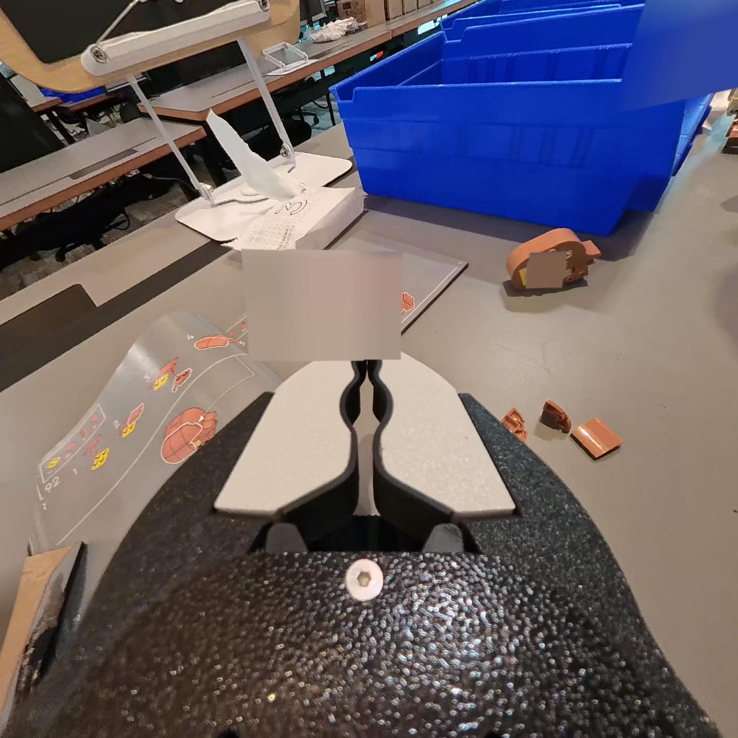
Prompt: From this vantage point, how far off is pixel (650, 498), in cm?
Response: 14.3 centimeters

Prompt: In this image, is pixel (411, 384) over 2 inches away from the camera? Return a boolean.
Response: True

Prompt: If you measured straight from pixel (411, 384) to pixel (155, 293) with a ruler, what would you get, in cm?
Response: 34.0 centimeters

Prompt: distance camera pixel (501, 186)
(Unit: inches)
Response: 10.8 inches

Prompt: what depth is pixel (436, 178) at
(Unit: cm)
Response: 30.6 centimeters

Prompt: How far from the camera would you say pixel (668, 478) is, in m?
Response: 0.146 meters

